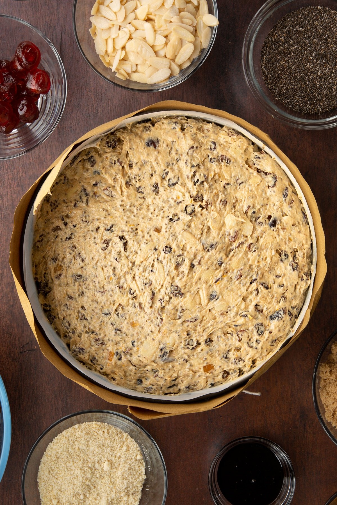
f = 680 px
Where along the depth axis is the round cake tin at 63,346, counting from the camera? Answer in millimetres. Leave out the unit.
492
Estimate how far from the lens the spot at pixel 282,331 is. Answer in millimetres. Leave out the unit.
477
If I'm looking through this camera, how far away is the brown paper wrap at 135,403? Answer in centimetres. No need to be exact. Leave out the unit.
48
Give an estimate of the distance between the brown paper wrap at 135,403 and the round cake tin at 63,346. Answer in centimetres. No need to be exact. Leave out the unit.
7
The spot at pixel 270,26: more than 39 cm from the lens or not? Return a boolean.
true
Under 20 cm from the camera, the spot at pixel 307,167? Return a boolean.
false
